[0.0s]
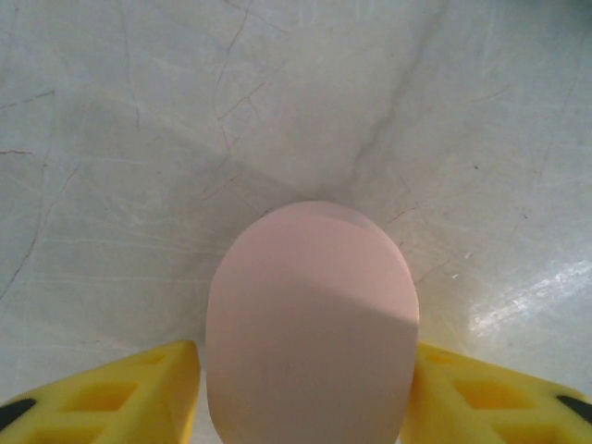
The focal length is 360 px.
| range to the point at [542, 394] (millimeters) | 61 |
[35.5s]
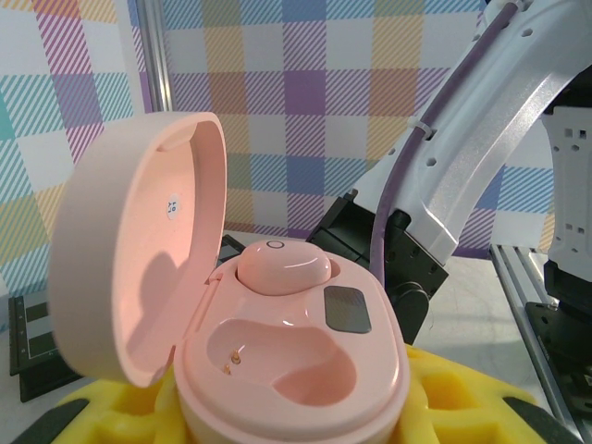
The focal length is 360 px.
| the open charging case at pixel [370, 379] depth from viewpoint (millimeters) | 56 |
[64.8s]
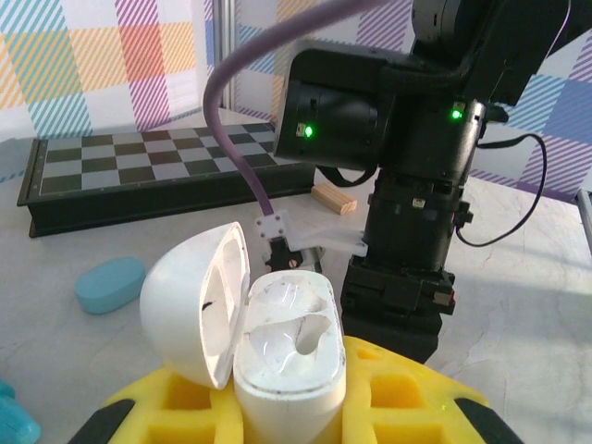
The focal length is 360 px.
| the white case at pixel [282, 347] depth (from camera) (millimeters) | 65 |
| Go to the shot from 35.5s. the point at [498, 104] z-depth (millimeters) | 204 |
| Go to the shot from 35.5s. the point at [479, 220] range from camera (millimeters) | 735 |
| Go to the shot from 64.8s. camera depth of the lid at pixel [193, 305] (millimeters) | 54 |
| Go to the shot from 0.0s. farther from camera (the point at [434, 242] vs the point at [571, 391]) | point at [434, 242] |
